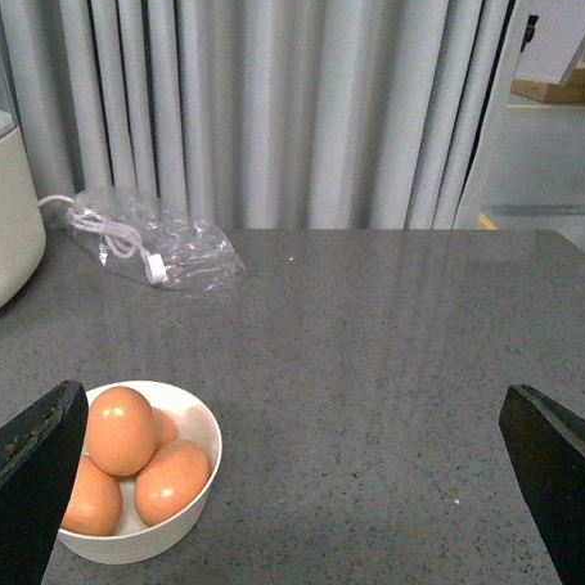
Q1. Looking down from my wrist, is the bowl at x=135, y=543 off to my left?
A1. Yep

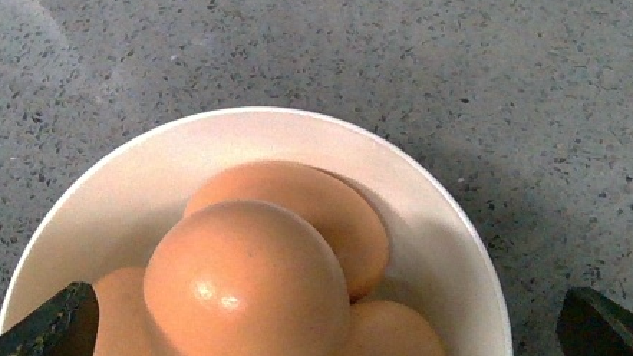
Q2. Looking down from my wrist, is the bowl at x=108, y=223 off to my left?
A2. Yep

